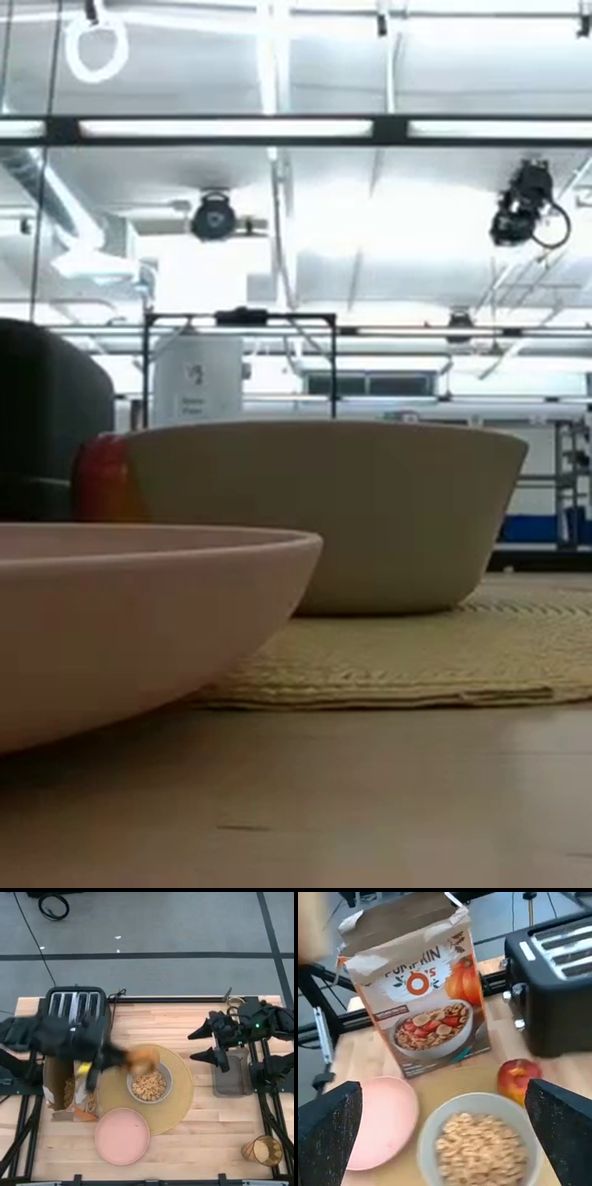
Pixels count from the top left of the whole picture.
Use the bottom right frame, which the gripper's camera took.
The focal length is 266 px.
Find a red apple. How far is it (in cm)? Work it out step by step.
Location: (518, 1079)
Edges: (507, 1097), (527, 1059)
Size in pixels = sqrt((527 - 507)^2 + (1097 - 1059)^2) = 43 px
True size ≈ 6.9 cm
Depth = focal length * true size / size in pixels = 266 * 6.9 / 43 = 42.7 cm
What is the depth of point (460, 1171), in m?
0.385
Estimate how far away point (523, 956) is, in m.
0.495
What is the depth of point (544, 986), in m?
0.422
